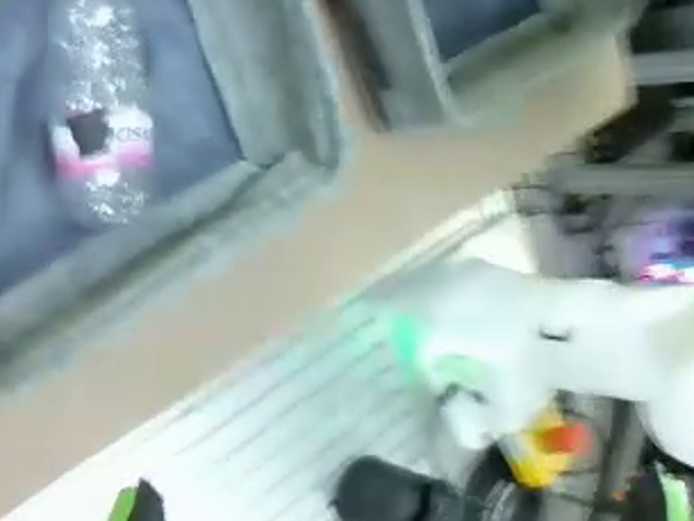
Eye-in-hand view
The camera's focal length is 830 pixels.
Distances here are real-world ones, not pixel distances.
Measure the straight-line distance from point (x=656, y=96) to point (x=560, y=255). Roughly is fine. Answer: 53 cm
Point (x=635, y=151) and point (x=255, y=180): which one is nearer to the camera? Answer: point (x=255, y=180)
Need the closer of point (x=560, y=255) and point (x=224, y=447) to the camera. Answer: point (x=224, y=447)
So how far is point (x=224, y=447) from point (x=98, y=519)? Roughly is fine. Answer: 14 cm
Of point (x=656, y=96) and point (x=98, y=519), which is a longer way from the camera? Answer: point (x=656, y=96)
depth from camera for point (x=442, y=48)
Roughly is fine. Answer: 66 cm
